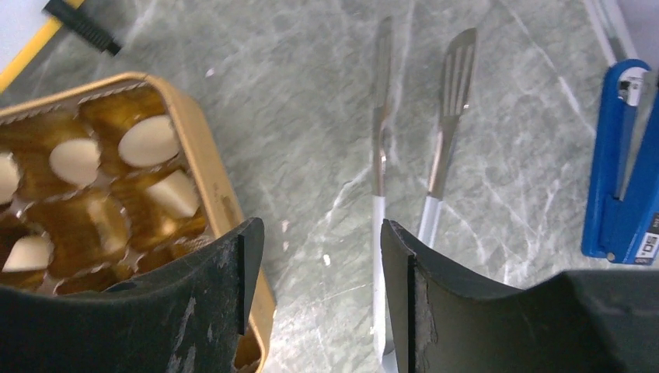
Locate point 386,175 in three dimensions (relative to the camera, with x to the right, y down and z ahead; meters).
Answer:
(0.037, -0.007, 0.246)

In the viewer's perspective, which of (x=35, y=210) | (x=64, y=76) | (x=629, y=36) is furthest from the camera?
(x=629, y=36)

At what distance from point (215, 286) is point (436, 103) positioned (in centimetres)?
20.6

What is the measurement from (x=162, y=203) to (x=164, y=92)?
0.226 ft

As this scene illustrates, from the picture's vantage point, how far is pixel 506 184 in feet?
0.840

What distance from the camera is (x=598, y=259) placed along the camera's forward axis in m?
0.270

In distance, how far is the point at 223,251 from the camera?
0.103 metres

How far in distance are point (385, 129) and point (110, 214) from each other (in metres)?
0.185

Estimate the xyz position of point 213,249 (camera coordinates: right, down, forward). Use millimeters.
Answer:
(-38, 20, 105)

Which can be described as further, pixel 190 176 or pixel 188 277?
pixel 190 176

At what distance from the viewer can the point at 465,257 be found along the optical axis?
0.258 metres

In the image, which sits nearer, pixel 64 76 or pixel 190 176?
pixel 190 176

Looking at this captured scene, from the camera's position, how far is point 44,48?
0.215 metres

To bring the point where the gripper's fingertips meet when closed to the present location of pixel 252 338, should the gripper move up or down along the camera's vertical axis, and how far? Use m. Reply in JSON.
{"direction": "down", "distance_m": 0.072}

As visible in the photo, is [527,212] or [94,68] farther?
[527,212]

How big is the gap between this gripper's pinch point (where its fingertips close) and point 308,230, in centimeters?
9.7

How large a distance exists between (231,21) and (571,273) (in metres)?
0.244

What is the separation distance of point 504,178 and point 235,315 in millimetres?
223

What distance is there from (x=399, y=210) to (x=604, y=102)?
0.585ft

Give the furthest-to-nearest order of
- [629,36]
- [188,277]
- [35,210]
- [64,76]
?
[629,36], [64,76], [35,210], [188,277]

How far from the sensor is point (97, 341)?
51mm

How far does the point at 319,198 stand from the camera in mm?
243

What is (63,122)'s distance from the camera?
0.597 ft

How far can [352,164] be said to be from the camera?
0.796ft

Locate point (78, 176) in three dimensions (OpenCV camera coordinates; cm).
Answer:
(-15.4, -0.5, 20.0)

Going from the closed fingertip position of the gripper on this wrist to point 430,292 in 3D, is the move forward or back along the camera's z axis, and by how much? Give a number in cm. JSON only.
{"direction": "back", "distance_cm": 7.7}

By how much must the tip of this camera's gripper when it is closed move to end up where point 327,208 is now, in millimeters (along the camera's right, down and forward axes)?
(0, -2, 95)
